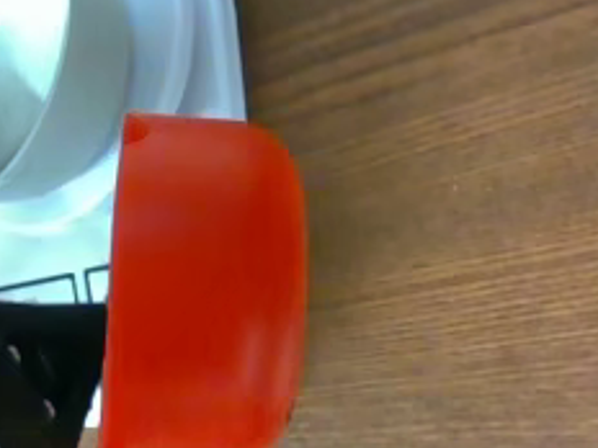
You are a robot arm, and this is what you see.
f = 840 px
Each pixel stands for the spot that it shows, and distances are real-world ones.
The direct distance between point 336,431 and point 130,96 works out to 138 millimeters.
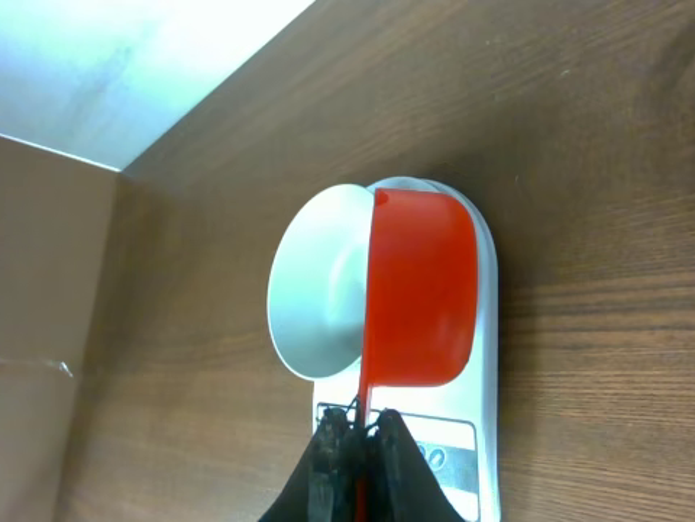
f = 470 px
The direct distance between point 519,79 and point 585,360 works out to 193 millimeters.
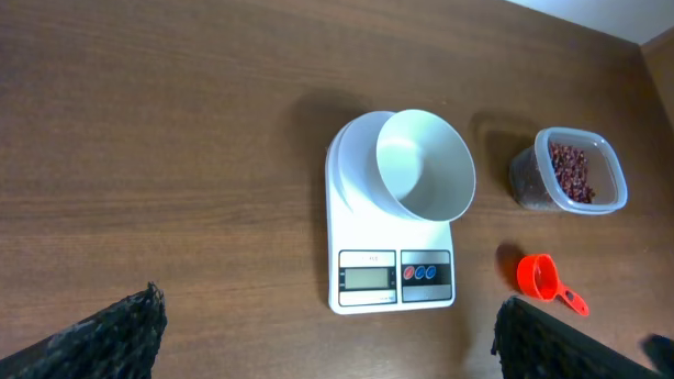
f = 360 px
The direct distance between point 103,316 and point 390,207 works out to 288 millimeters.
